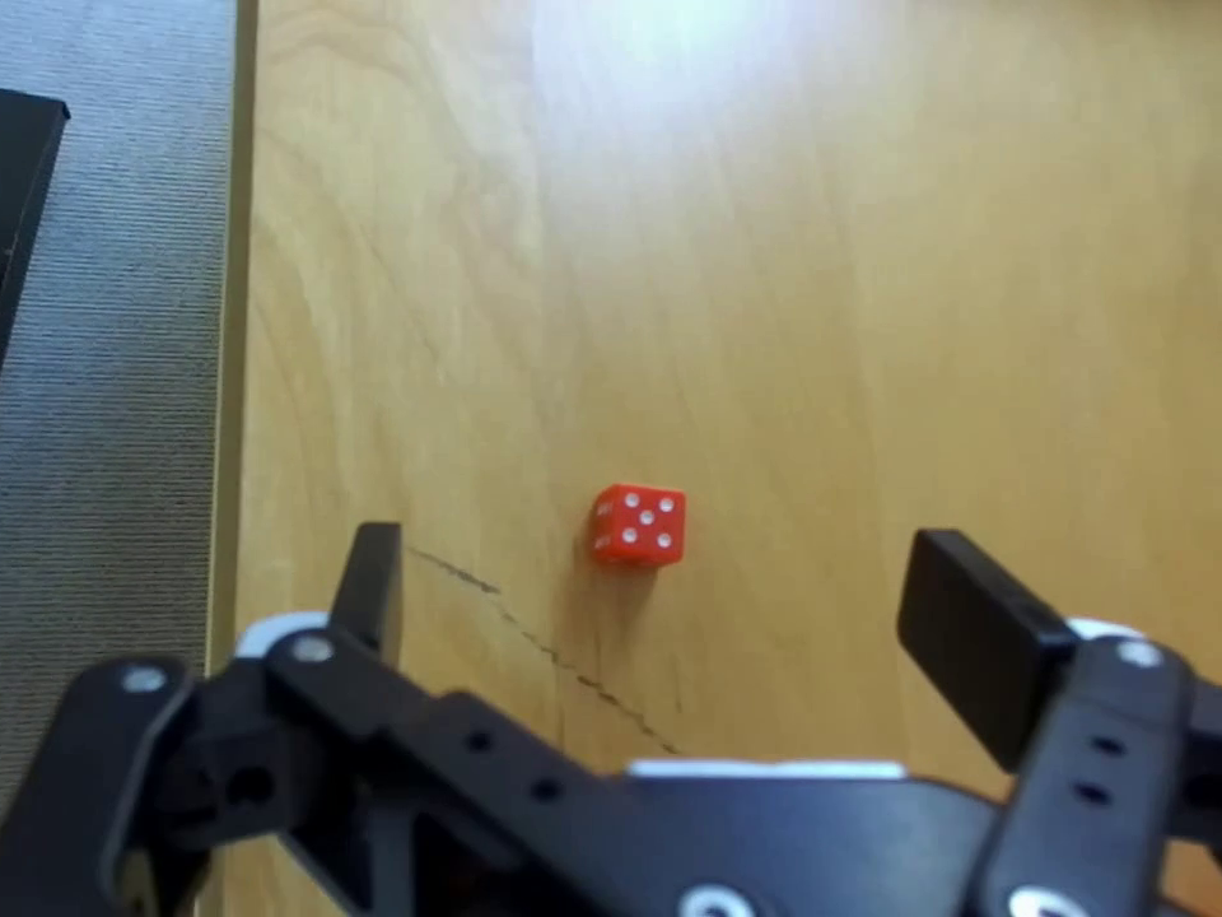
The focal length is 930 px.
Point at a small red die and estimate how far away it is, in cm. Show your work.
Location: (637, 530)
Endpoints: (592, 521), (684, 529)
Apparent size = √((684 − 592)² + (529 − 521)²) = 92 px
Real size ≈ 2.0 cm
Depth = focal length × real size ÷ apparent size = 930 × 2.0 ÷ 92 = 20.2 cm
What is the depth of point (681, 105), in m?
0.24
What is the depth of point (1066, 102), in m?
0.26
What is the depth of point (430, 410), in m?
0.21
